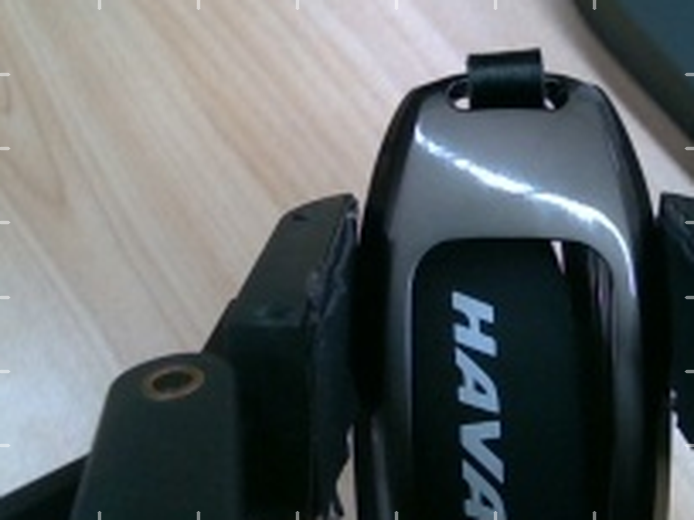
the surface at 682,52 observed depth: 214 mm
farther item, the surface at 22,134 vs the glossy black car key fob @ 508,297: the surface at 22,134
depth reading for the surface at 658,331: 87 mm
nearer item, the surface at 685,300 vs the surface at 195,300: the surface at 685,300
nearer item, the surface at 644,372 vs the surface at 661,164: the surface at 644,372
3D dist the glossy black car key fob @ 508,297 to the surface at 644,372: 19 mm
